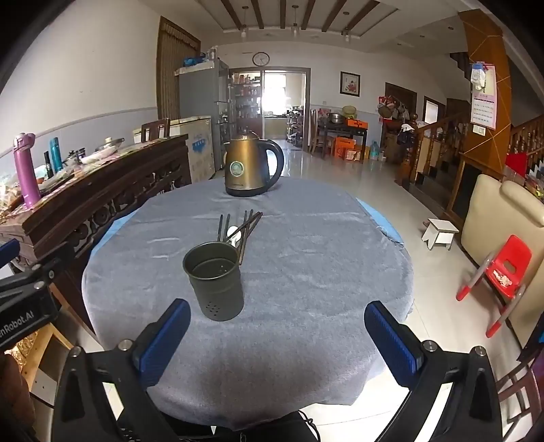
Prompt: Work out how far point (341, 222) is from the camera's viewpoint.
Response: Estimated at 572 millimetres.

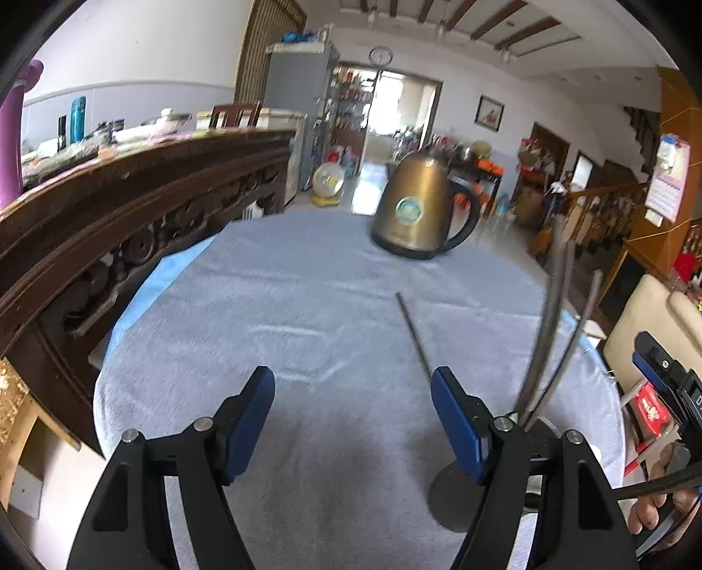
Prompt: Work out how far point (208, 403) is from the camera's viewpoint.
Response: Estimated at 226 millimetres.

